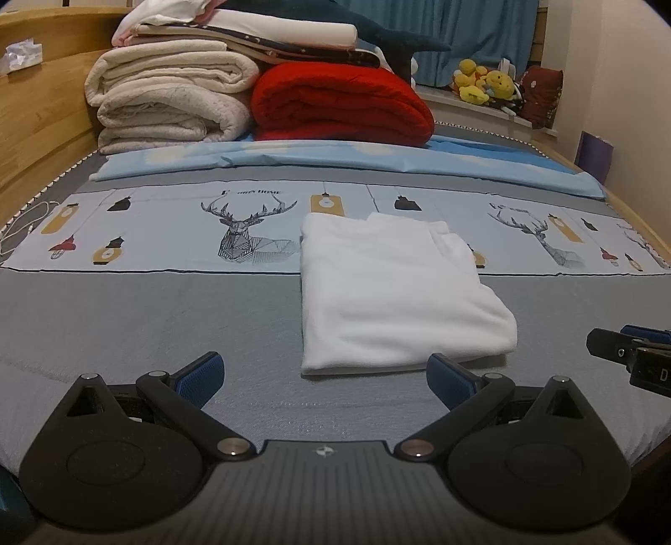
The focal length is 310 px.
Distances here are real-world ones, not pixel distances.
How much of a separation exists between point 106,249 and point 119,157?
511mm

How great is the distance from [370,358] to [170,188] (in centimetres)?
59.3

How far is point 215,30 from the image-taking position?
2.262 feet

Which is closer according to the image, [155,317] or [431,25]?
[155,317]

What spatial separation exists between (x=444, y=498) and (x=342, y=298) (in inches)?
11.75

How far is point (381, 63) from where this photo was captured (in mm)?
900

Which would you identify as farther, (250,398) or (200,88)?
(200,88)

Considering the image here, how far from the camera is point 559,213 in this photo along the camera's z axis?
0.699 m

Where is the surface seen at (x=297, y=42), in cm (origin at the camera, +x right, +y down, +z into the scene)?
(-9.5, -74.8, 76.6)

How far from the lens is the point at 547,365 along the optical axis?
32.3 cm

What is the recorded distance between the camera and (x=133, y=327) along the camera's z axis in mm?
335

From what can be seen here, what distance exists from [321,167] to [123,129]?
0.696m

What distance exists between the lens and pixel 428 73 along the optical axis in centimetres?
169.1

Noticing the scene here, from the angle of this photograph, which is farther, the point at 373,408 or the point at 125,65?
the point at 125,65

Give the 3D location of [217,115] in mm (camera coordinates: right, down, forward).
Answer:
(-319, -479, 771)

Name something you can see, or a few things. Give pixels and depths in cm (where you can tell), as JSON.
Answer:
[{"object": "light blue sheet", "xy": [336, 162], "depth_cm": 75.3}, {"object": "wooden headboard", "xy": [38, 109]}, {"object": "grey bedspread", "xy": [147, 327], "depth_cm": 33.8}, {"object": "red blanket", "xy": [340, 105], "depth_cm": 81.2}, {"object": "white garment", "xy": [390, 294], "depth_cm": 34.7}]

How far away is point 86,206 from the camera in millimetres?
562

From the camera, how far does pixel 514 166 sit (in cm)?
87.5
